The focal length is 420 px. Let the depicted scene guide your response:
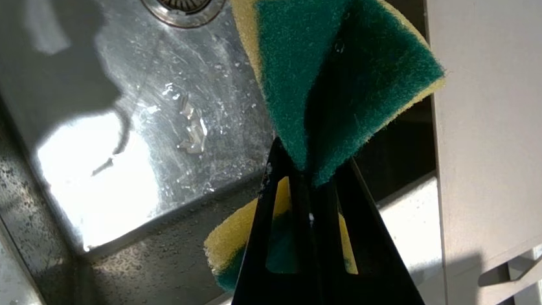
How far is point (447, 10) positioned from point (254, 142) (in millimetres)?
276

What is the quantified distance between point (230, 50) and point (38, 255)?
336mm

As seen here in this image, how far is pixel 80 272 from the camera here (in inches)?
17.50

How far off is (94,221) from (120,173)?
6.1cm

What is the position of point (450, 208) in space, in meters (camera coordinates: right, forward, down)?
(0.191, 0.450, 0.060)

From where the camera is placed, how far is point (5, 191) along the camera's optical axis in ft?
1.004

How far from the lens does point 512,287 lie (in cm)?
50.6

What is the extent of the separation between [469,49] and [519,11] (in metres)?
0.091

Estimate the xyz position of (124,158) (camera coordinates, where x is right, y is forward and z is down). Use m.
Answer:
(-0.172, 0.493, 0.007)

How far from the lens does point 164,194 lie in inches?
20.31

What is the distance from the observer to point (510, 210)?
1.655 ft

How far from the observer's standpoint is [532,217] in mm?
523

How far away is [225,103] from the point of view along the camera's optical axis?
0.546 meters

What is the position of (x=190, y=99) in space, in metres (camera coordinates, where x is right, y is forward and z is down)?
(-0.100, 0.527, -0.066)

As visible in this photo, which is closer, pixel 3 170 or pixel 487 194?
pixel 3 170

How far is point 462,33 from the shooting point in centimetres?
43.6

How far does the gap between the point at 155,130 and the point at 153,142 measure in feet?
0.046

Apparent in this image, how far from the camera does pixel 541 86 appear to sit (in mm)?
512

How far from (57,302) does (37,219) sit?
0.324ft

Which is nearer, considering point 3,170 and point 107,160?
point 3,170

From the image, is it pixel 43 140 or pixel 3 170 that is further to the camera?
pixel 43 140
